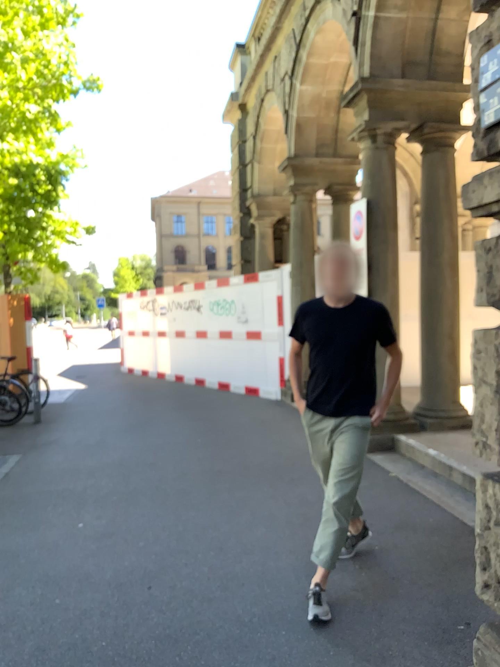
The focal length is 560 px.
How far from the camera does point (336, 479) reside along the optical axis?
2.83 metres

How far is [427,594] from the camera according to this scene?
9.41 feet

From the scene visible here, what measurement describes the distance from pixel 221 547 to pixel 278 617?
35.4 inches

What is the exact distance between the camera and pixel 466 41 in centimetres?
188

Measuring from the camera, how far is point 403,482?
460 centimetres

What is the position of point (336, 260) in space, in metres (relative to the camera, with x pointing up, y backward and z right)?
(0.36, -2.83, 0.43)

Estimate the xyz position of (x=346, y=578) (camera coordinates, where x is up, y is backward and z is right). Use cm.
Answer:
(-133, -303, 51)

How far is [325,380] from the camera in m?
2.93

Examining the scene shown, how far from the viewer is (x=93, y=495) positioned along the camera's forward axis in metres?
4.66

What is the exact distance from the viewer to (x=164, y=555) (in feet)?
11.3

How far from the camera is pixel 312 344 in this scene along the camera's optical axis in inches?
117

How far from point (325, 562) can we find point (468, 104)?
208cm

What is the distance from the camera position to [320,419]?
2947 millimetres

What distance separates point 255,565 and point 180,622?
669mm

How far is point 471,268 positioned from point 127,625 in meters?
2.24

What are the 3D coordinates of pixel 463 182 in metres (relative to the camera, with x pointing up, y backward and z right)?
(0.52, -1.95, 0.73)

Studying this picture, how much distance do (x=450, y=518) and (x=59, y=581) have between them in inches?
100
